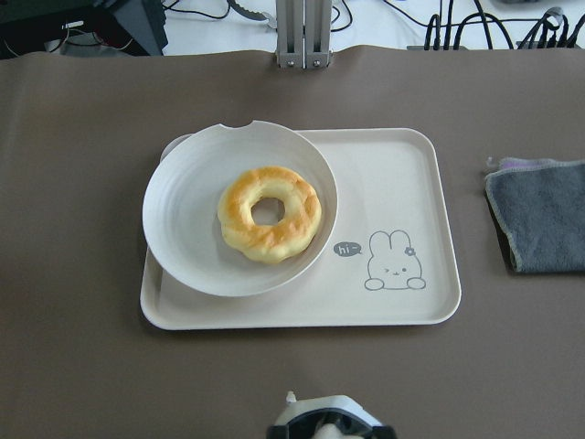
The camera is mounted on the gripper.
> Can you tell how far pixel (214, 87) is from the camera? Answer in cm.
Approx. 53.3 cm
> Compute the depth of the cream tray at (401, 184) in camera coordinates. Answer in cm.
Approx. 46.6 cm
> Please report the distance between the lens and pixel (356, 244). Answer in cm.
Approx. 43.6 cm
